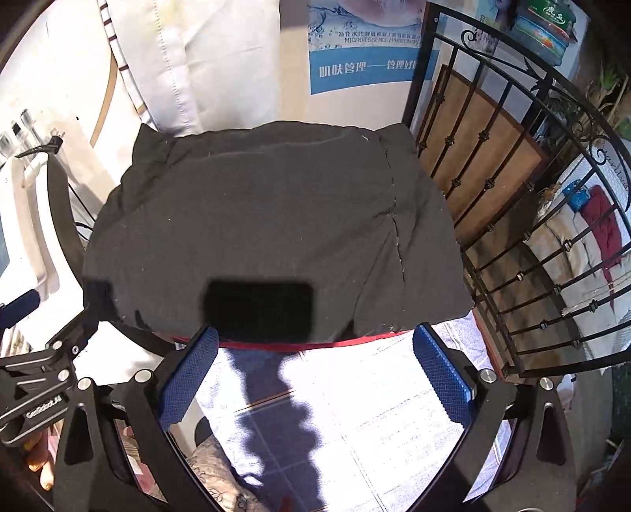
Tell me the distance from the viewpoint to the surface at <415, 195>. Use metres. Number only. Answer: 0.259
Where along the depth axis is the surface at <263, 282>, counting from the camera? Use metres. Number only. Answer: 0.214
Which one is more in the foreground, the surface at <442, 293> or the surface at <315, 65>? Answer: surface at <442, 293>
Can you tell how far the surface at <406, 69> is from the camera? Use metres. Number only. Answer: 0.652
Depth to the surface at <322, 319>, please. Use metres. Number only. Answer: 0.208
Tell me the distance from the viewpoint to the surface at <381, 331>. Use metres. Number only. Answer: 0.213
